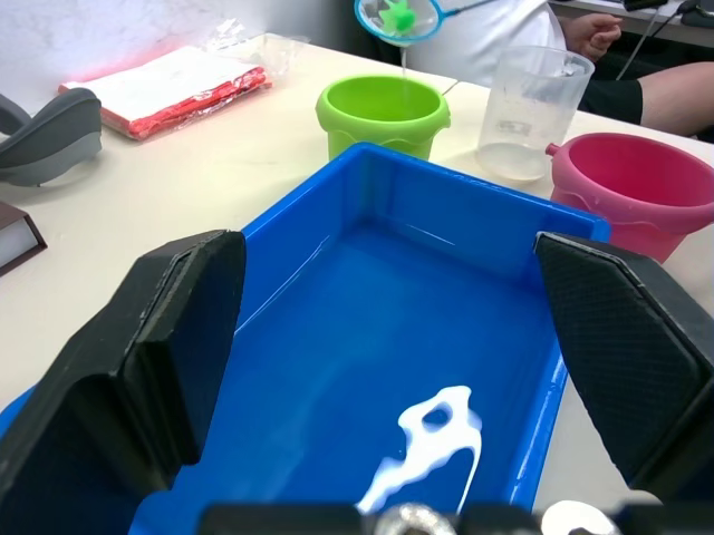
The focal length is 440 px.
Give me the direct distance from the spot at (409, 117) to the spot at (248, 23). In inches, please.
19.0 in.

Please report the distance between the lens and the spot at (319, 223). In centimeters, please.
31.0 cm.

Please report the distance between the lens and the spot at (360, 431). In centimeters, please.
22.8 cm.

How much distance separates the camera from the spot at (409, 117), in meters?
0.390 m.

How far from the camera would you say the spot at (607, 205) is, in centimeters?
27.0 cm.

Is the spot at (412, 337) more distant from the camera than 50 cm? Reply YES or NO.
NO.

